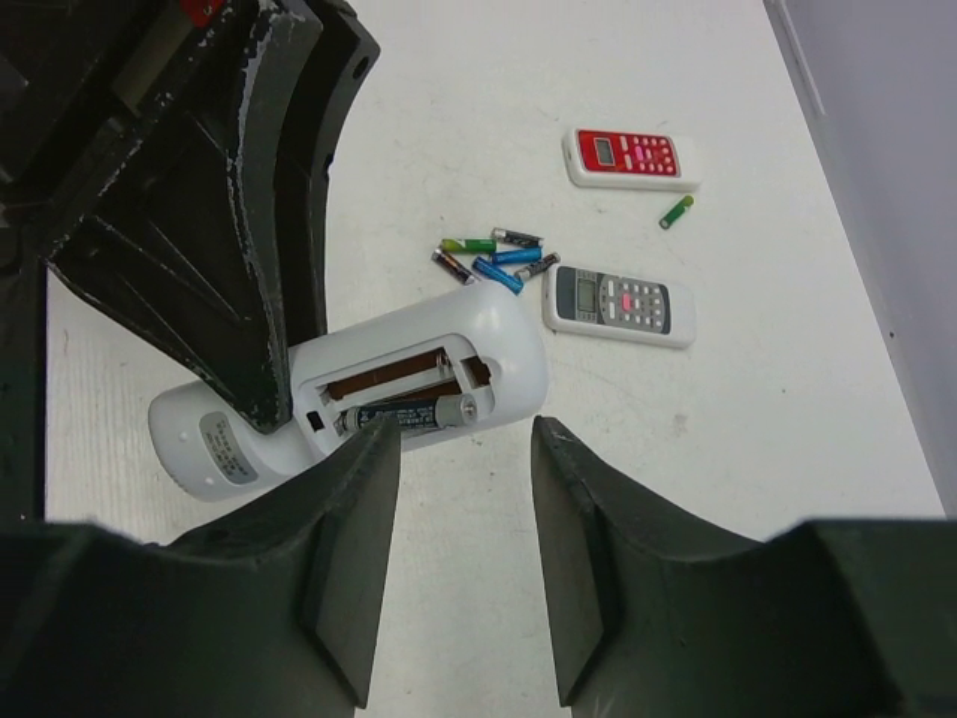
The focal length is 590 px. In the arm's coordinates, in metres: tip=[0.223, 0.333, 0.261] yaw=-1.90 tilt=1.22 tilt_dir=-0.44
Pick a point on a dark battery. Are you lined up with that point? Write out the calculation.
Dark battery: pixel (443, 412)
Where the gripper would land if it went straight down: (424, 459)
Gap right in the image ≈ 0.001 m
Gap up in the image ≈ 0.011 m
Image right, in the arm's axes = (cos(yaw), sin(yaw)) = (cos(-1.90), sin(-1.90)) = (-0.323, -0.946)
Image up, in the arm's axes = (-sin(yaw), cos(yaw)) = (0.946, -0.323)
Move = gap right × image right + gap up × image up = 0.001 × (-0.323, -0.946) + 0.011 × (0.946, -0.323) = (0.010, -0.004) m
Target = tip + move = (0.223, 0.333) + (0.010, -0.004) = (0.233, 0.329) m
Distance to move = √(0.010² + (-0.004)²) = 0.011 m
Lined up (within 0.02 m)? 0.011 < 0.02, so yes
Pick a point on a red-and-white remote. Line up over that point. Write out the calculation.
Red-and-white remote: pixel (619, 160)
Where the gripper would land if it went straight down: (424, 459)
Gap right in the image ≈ 0.209 m
Gap up in the image ≈ 0.302 m
Image right, in the arm's axes = (cos(yaw), sin(yaw)) = (cos(-1.90), sin(-1.90)) = (-0.323, -0.946)
Image up, in the arm's axes = (-sin(yaw), cos(yaw)) = (0.946, -0.323)
Move = gap right × image right + gap up × image up = 0.209 × (-0.323, -0.946) + 0.302 × (0.946, -0.323) = (0.218, -0.295) m
Target = tip + move = (0.223, 0.333) + (0.218, -0.295) = (0.441, 0.038) m
Distance to move = √(0.218² + (-0.295)²) = 0.367 m
Lined up to begin with (within 0.02 m)? 0.367 ≥ 0.02, so no
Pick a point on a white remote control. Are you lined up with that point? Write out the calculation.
White remote control: pixel (595, 302)
Where the gripper would land if it went straight down: (424, 459)
Gap right in the image ≈ 0.176 m
Gap up in the image ≈ 0.163 m
Image right, in the arm's axes = (cos(yaw), sin(yaw)) = (cos(-1.90), sin(-1.90)) = (-0.323, -0.946)
Image up, in the arm's axes = (-sin(yaw), cos(yaw)) = (0.946, -0.323)
Move = gap right × image right + gap up × image up = 0.176 × (-0.323, -0.946) + 0.163 × (0.946, -0.323) = (0.097, -0.219) m
Target = tip + move = (0.223, 0.333) + (0.097, -0.219) = (0.320, 0.114) m
Distance to move = √(0.097² + (-0.219)²) = 0.240 m
Lined up (within 0.02 m)? 0.240 ≥ 0.02, so no
